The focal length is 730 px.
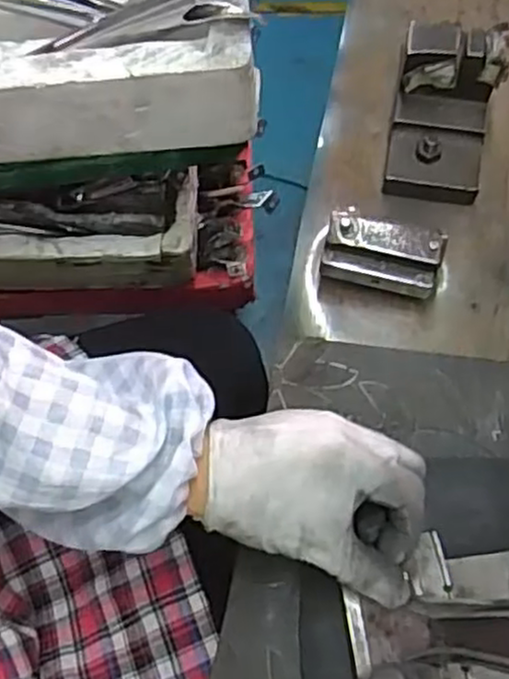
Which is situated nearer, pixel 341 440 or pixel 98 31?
pixel 341 440

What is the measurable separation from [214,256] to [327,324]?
29.9cm

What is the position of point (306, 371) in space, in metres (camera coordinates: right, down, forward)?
(0.033, 0.020, 0.464)

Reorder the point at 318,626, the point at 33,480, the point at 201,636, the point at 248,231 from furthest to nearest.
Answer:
the point at 248,231 → the point at 201,636 → the point at 318,626 → the point at 33,480

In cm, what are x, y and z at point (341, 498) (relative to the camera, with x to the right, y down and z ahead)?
(4.2, 7.7, 36.4)

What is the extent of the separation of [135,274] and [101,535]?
0.333m

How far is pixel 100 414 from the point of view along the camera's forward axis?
0.366 metres

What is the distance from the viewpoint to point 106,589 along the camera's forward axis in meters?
0.483

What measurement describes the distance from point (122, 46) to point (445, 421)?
0.970 feet

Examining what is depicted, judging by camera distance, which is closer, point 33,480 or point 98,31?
point 33,480

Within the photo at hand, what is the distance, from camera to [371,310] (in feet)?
1.569

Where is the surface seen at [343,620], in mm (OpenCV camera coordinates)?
(47, 147, 395)

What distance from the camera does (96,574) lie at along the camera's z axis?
19.27 inches

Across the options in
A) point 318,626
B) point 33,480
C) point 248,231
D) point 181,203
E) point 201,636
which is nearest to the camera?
point 33,480

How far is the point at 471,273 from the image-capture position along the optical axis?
482 mm

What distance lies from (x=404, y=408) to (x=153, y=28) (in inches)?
10.79

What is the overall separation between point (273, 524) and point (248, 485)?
24 millimetres

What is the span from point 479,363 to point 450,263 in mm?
70

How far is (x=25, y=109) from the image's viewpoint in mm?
428

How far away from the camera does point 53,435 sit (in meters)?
0.353

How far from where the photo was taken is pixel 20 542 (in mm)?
491

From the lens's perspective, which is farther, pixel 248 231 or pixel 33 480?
pixel 248 231

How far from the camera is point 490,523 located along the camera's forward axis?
42.7 centimetres
